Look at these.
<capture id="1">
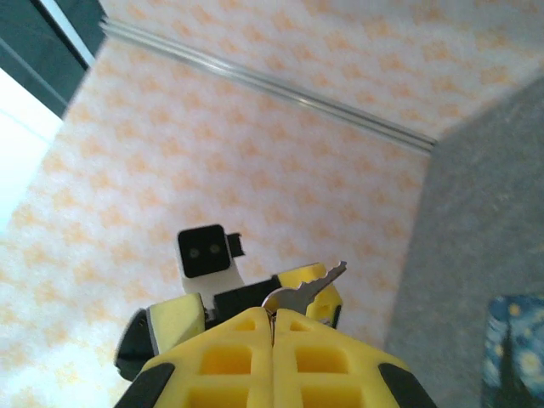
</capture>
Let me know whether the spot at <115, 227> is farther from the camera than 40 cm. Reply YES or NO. YES
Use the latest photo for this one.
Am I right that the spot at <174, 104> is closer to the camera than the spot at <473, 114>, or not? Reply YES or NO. NO
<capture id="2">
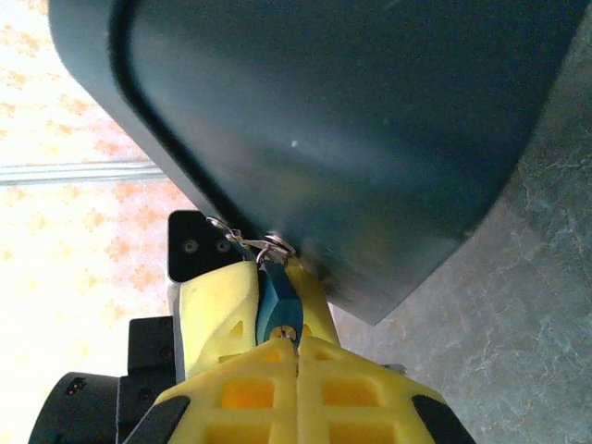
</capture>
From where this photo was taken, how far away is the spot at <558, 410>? Roughly 15.9 cm from the viewpoint.
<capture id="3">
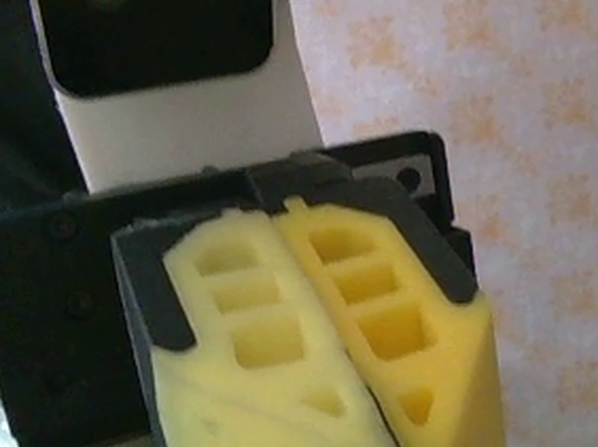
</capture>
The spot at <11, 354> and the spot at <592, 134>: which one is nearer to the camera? The nearer one is the spot at <11, 354>.
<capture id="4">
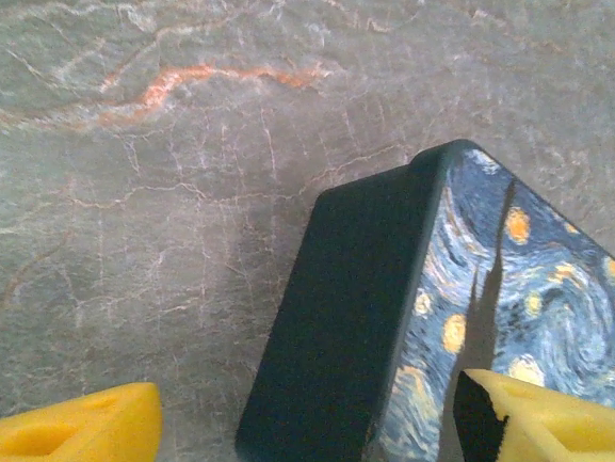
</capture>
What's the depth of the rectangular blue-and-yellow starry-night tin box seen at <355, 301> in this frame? Depth: 13.0 cm.
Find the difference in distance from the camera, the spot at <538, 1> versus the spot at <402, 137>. My estimate is 9.1 cm.
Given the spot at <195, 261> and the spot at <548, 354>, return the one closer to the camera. I'd say the spot at <548, 354>.
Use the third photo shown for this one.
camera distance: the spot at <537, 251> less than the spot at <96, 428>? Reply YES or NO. NO
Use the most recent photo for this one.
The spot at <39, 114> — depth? Close to 13.6 cm.
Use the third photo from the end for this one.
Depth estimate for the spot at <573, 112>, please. Approximately 14.2 cm.
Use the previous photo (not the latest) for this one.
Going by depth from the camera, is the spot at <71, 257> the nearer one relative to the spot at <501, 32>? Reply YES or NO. YES
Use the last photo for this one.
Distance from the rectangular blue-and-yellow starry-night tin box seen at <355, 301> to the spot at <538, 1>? My estimate is 31.1 cm.
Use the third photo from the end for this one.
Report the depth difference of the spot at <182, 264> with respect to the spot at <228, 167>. The gap is 11.3 cm.
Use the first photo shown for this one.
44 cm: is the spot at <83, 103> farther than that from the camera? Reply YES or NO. YES
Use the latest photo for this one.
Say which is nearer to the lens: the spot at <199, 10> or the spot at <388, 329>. The spot at <388, 329>, it seems.
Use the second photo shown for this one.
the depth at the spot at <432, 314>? 27.9 cm.
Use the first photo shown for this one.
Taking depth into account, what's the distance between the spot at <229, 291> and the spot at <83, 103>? roughly 79.9 cm
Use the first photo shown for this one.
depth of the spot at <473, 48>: Roughly 60.3 cm.
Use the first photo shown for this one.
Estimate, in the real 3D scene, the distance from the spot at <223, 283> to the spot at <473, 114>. I get 71.2 cm.
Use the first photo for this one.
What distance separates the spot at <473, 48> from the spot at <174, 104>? About 67.7 cm.
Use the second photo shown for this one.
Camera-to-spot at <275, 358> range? About 8.1 cm from the camera.
